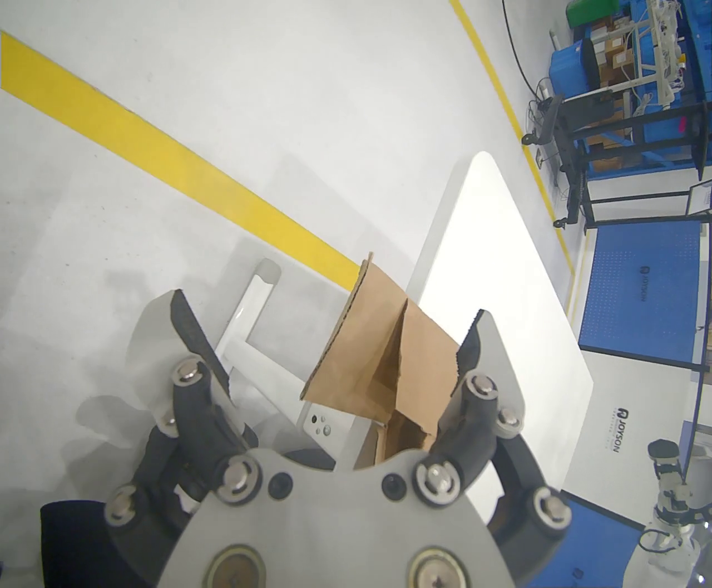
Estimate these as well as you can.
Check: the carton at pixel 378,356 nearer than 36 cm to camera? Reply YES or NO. YES
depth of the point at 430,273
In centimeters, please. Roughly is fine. 19 cm, roughly.
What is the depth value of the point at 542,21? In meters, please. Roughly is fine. Looks like 1.92 m.
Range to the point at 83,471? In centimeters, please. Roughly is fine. That's 51 cm.
